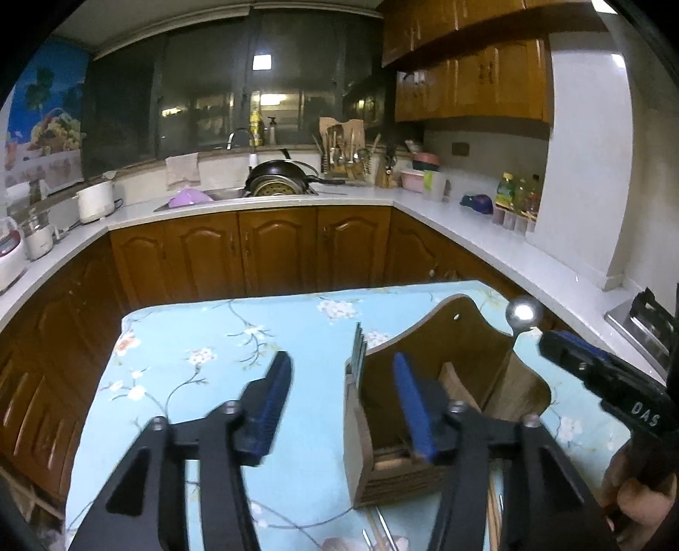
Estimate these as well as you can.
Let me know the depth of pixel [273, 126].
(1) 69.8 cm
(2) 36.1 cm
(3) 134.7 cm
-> (3) 134.7 cm
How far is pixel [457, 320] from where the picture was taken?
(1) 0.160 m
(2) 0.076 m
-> (1) 0.160 m
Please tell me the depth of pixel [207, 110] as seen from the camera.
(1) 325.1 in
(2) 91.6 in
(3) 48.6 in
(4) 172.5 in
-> (3) 48.6 in
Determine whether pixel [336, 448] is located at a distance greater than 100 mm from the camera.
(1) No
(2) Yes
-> (2) Yes
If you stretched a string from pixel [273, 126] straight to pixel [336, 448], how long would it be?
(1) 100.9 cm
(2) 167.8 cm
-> (2) 167.8 cm
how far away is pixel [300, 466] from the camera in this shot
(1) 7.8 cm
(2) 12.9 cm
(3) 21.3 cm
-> (3) 21.3 cm
